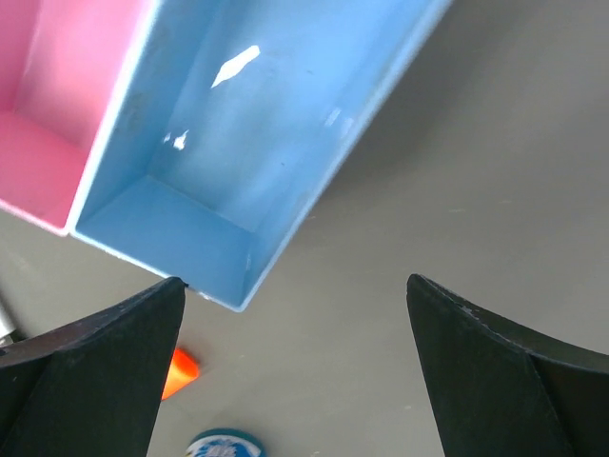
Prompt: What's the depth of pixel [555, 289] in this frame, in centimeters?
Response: 22.5 centimeters

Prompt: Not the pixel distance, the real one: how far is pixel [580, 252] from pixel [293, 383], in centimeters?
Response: 19.9 centimeters

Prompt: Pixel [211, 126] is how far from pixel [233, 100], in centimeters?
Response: 1.7 centimeters

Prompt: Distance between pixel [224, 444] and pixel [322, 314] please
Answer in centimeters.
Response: 13.1 centimeters

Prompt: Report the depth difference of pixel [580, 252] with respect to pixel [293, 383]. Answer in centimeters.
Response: -4.9 centimeters

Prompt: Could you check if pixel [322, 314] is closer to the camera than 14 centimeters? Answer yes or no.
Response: no

